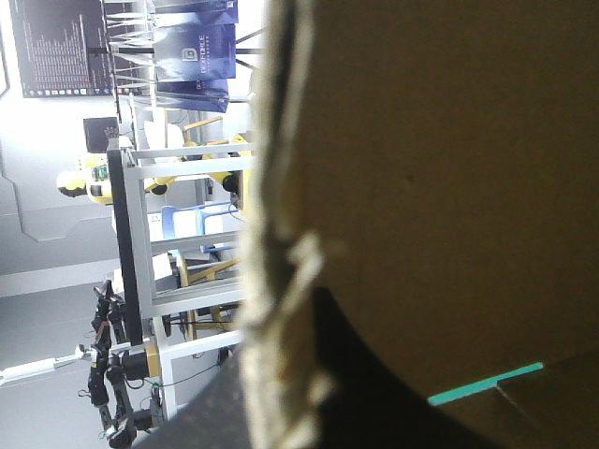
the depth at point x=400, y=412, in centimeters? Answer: 6.6 cm
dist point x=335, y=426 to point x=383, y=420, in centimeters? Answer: 0.7 cm
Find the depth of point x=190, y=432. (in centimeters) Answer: 6.2 cm
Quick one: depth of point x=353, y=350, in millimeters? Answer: 86 mm
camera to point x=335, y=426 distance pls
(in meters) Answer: 0.064 m
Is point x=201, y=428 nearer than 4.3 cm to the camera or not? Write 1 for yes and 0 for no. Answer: 0
